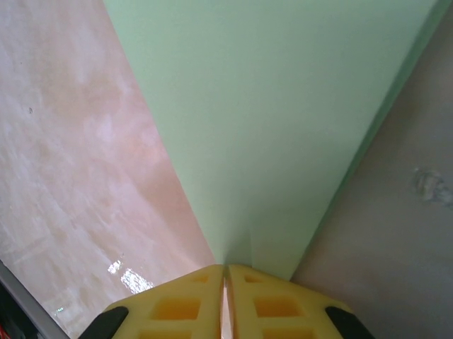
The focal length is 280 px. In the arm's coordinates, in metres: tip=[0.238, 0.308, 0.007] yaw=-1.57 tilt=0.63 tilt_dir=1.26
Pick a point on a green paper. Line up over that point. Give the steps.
Green paper: pixel (265, 91)
Where the gripper would land: (228, 277)
Gap right in the image: about 0.013 m
Gap up in the image: about 0.060 m
Image right, in the arm's axes = (cos(yaw), sin(yaw)) = (cos(-1.57), sin(-1.57)) = (0.001, -1.000)
Image up, in the arm's axes = (-sin(yaw), cos(yaw)) = (1.000, 0.001)
Move = gap right * image right + gap up * image up = 0.013 * (0.001, -1.000) + 0.060 * (1.000, 0.001) = (0.060, -0.013) m
Target = tip + move = (0.238, 0.308) + (0.060, -0.013) = (0.298, 0.295) m
Length of the move = sqrt(0.060^2 + (-0.013)^2) = 0.061 m
Already lined up (within 0.02 m)? 0.061 >= 0.02, so no
